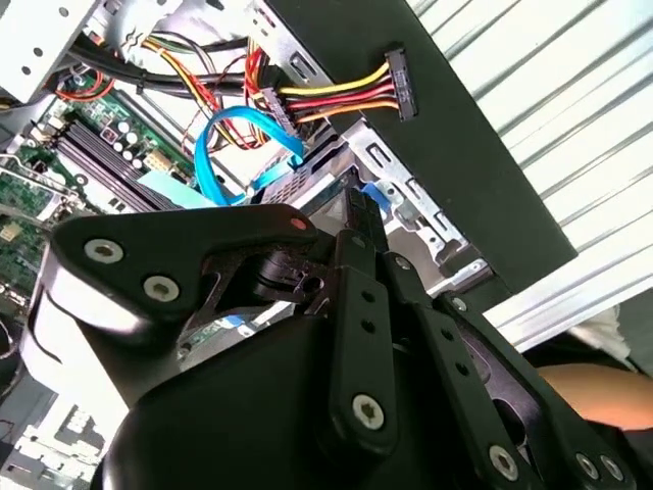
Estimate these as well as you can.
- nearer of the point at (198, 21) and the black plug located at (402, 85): The black plug located at (402, 85).
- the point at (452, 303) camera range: 11.9 centimeters.
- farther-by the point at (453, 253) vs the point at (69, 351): 13.1 centimeters.
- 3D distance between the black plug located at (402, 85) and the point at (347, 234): 5.6 centimeters.
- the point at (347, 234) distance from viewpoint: 12.5 centimeters.
